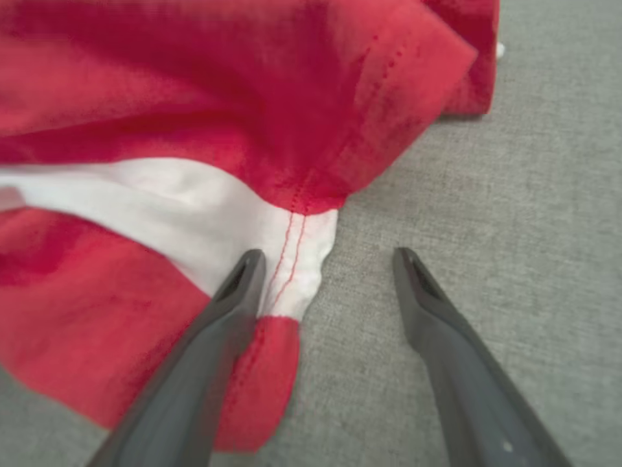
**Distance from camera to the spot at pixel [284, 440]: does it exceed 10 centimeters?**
no

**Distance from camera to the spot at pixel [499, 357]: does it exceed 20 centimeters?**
no

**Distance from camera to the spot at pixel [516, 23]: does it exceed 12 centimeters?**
yes

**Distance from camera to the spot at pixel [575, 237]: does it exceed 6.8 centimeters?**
yes

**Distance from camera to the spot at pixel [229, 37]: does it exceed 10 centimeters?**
no

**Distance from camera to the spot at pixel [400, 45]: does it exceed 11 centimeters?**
no

